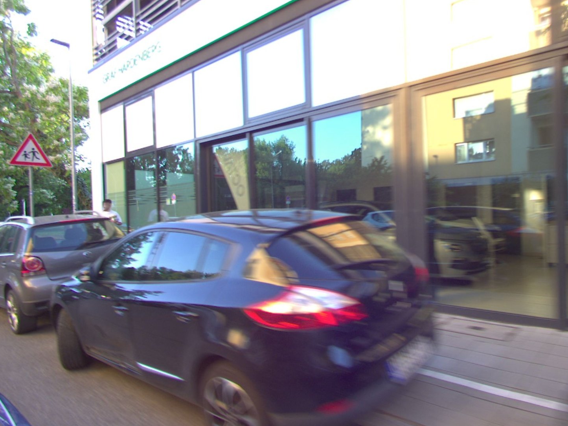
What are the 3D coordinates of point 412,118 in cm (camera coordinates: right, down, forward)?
(174, -125, 519)

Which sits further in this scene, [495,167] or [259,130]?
[259,130]

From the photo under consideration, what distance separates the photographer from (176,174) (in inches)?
2074

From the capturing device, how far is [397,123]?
5.34 m

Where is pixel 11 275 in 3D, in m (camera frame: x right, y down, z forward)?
(-3.57, 0.80, 5.46)

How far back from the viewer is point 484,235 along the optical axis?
457cm

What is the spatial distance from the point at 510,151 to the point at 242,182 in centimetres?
528

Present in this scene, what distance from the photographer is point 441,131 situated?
23.9 meters

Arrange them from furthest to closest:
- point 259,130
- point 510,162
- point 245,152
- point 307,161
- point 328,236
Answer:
point 245,152 → point 259,130 → point 307,161 → point 510,162 → point 328,236

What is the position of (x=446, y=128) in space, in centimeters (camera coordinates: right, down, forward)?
(1013, -510, 2373)

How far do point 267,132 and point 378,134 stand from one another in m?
22.5

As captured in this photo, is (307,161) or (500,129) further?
(307,161)

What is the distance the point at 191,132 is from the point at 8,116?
1737cm

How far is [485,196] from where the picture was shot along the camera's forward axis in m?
4.58

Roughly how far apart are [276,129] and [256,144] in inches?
24.7

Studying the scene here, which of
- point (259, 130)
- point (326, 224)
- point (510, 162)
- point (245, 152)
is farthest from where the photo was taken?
point (245, 152)

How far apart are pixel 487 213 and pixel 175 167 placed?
48.2 meters

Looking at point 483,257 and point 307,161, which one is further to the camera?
point 307,161

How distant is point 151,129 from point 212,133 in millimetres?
2738

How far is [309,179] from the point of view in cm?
638

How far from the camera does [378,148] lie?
28.1 meters

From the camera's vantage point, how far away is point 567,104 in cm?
392

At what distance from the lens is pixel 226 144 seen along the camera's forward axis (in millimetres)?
8388
